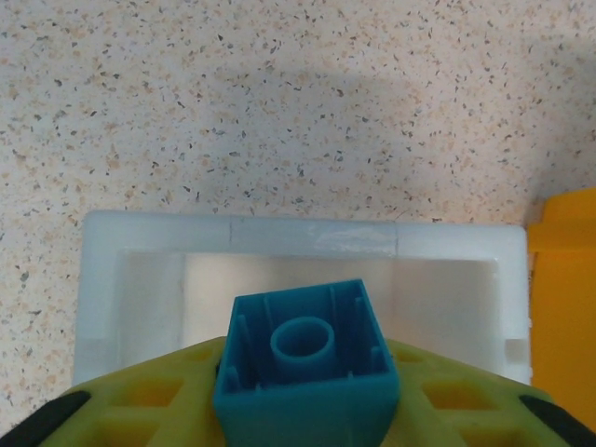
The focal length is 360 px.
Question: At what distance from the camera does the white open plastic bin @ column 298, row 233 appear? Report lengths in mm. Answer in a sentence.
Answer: The white open plastic bin @ column 298, row 233 is at a depth of 96 mm.

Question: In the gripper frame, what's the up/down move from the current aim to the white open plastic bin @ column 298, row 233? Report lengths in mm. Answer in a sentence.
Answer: The up/down offset of the white open plastic bin @ column 298, row 233 from the tool axis, in the gripper frame, is 27 mm up.

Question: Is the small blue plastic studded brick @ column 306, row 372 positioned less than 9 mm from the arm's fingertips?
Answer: no

